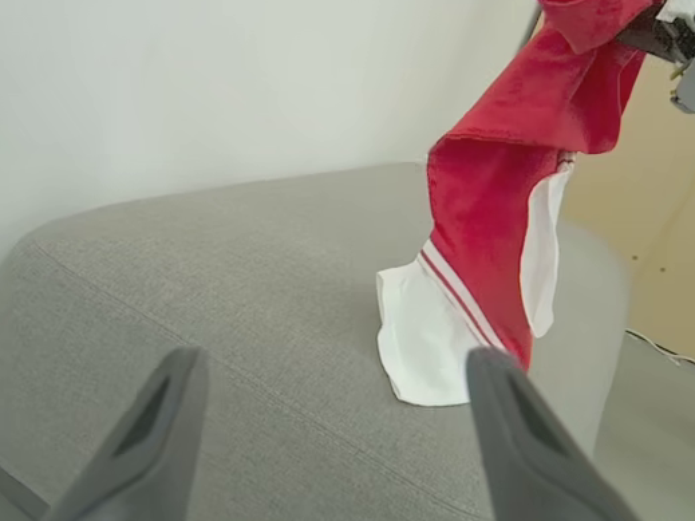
[INFO] more distant: the spot at (78, 47) or the spot at (431, 81): The spot at (431, 81)
[INFO] more distant: the spot at (431, 288) or the spot at (662, 298): The spot at (662, 298)
[INFO] more distant: the spot at (453, 291) or the spot at (273, 34): The spot at (273, 34)
[INFO] depth reading for the spot at (371, 378): 52 cm
[INFO] line length the spot at (662, 298) to the spot at (371, 378): 145 cm
